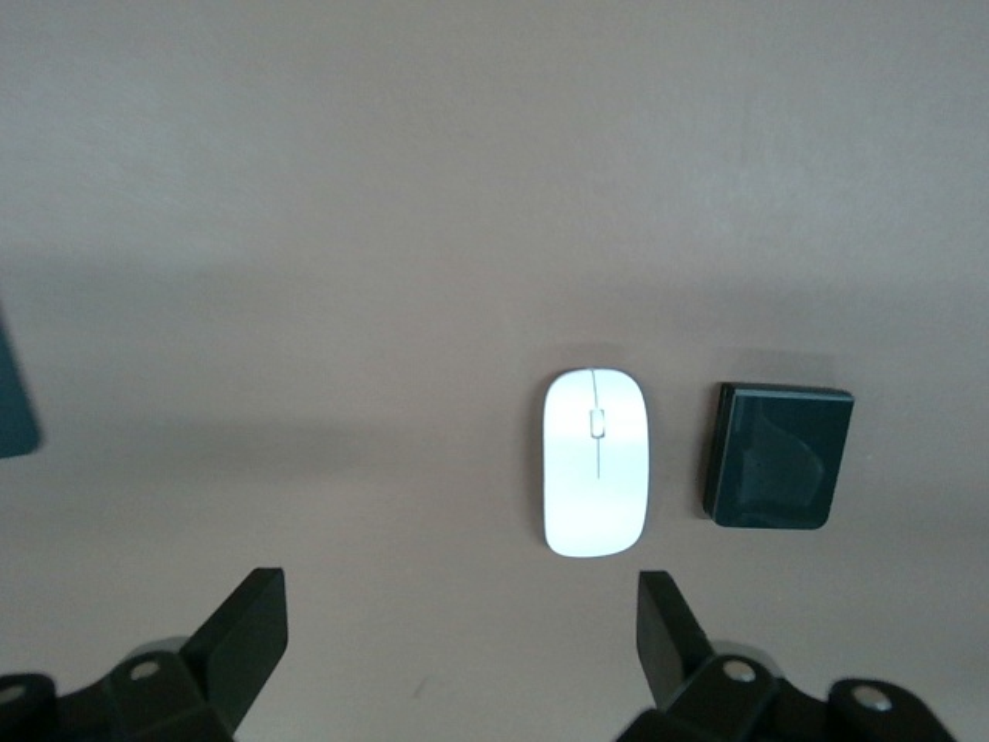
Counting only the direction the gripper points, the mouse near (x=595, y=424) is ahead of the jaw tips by 15.4 cm.
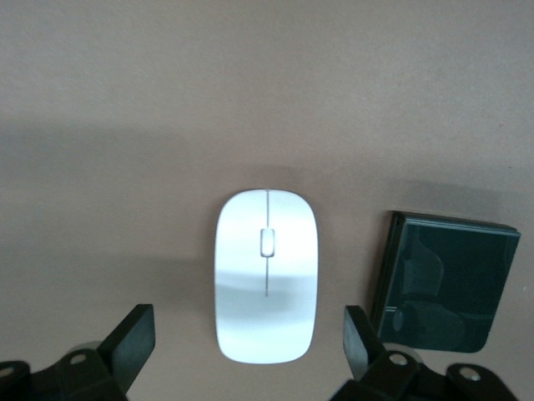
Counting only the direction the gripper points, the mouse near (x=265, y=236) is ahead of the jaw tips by 1.2 cm.
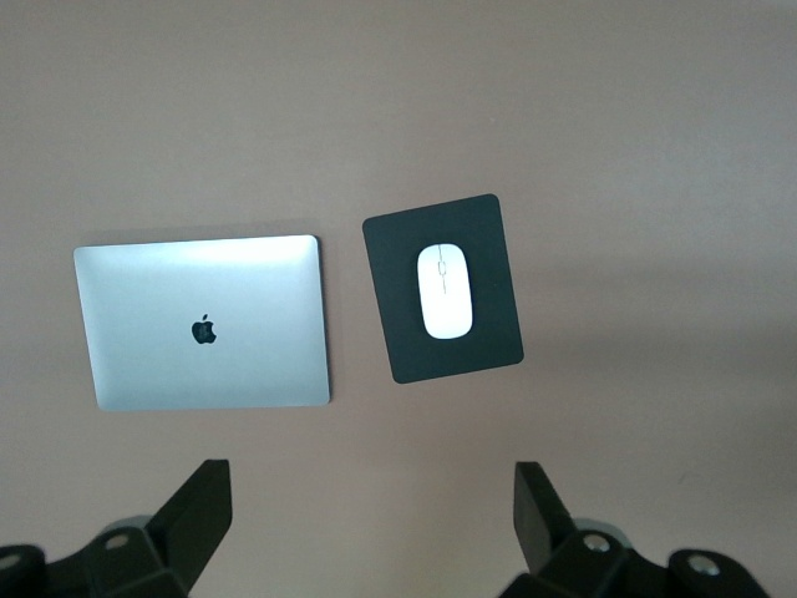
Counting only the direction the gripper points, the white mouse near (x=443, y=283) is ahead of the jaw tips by 40.0 cm.
